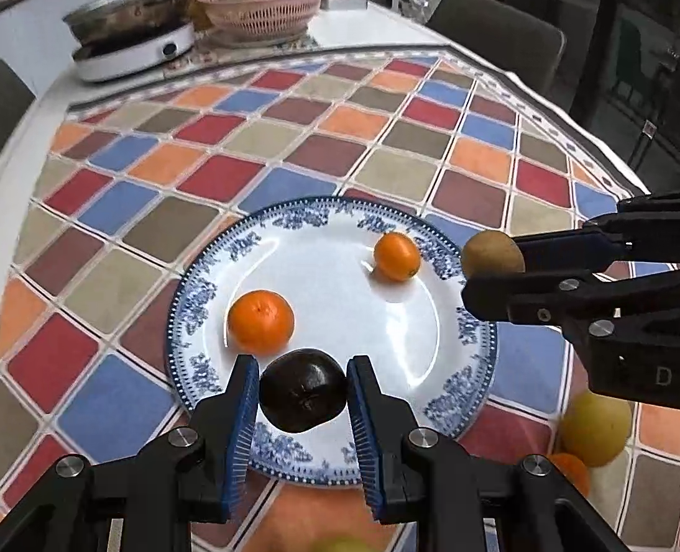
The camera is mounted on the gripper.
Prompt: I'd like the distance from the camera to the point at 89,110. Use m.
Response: about 0.463 m

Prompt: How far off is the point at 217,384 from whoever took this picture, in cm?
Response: about 21.3 cm

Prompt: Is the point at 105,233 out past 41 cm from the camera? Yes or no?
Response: no

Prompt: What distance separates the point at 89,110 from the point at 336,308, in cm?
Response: about 51.8 cm

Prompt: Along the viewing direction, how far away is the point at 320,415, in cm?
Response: about 11.6 cm

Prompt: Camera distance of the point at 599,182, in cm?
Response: about 38.8 cm

